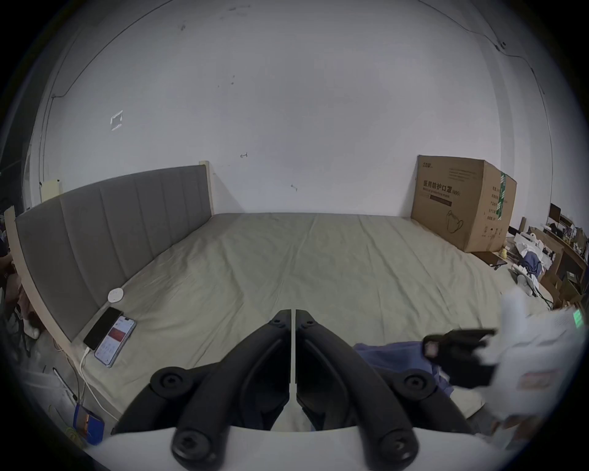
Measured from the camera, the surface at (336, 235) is 31.3 in away.
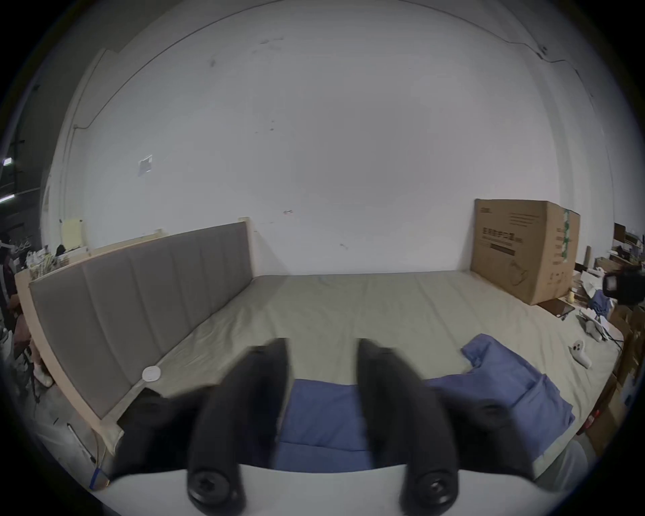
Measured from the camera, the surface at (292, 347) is 20.4 in away.
